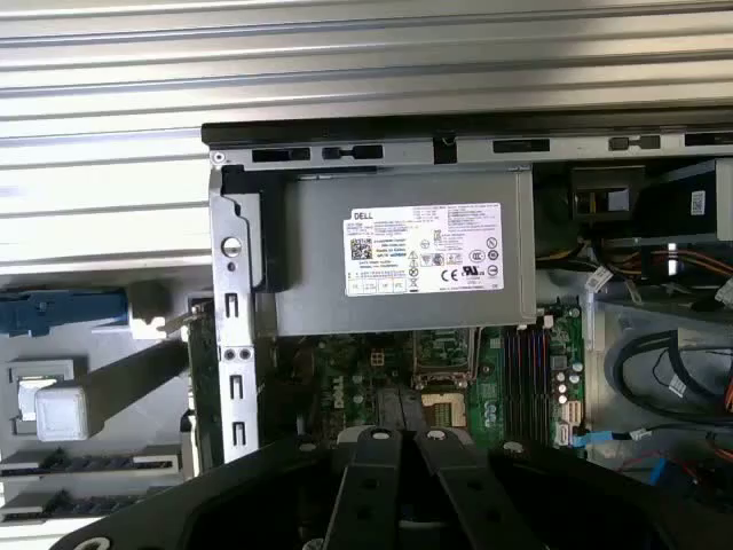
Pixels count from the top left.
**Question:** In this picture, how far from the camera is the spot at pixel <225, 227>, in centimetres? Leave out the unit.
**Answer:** 20.6

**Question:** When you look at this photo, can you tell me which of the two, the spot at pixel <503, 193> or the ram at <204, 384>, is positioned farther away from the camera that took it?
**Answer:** ram at <204, 384>

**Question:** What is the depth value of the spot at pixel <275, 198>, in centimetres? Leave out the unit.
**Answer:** 21.2

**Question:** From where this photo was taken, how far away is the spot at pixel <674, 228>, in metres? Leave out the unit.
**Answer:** 0.255

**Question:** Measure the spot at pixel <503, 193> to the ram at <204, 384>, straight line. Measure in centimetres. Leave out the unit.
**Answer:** 23.1

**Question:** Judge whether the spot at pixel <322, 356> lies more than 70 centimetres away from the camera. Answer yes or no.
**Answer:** no

